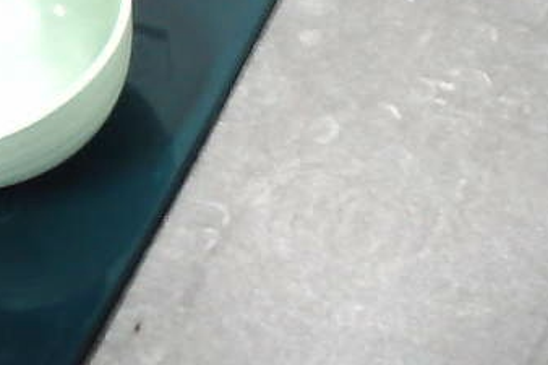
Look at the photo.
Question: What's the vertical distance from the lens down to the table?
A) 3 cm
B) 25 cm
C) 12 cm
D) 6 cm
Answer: B) 25 cm

